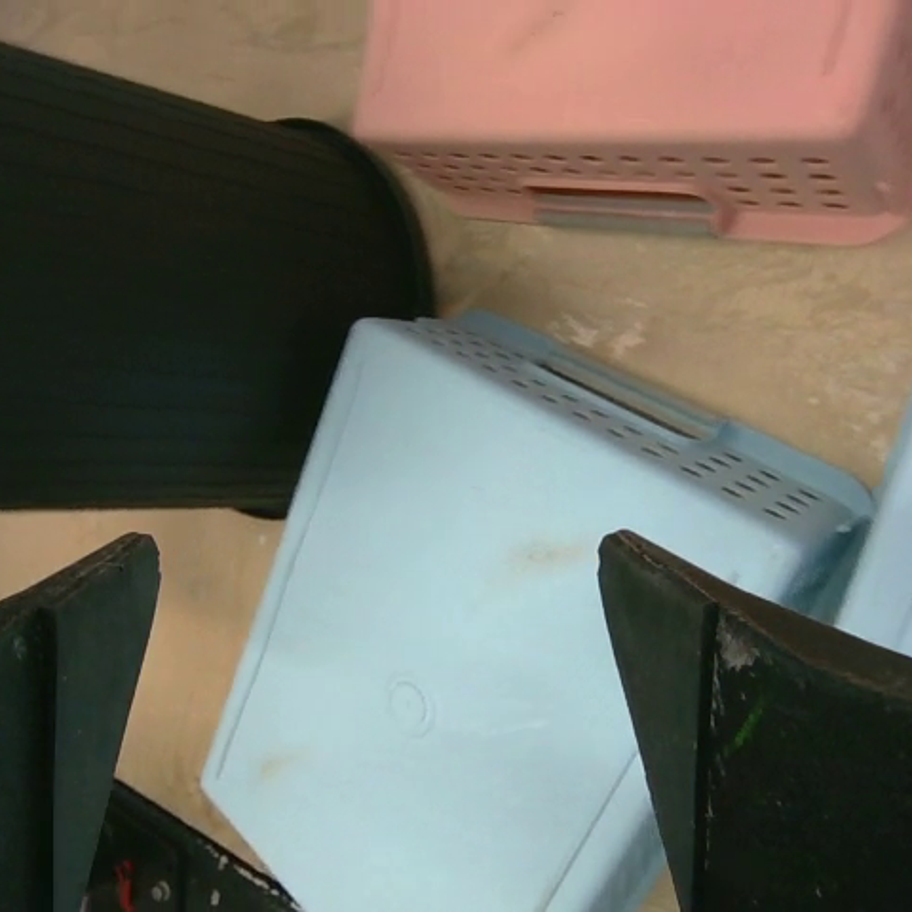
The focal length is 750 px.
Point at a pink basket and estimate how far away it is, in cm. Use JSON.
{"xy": [618, 97], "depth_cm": 24.0}
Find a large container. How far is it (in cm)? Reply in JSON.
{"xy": [50, 285], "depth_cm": 25.3}
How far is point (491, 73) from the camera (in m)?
0.269
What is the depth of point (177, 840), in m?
0.544
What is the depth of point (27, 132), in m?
0.248
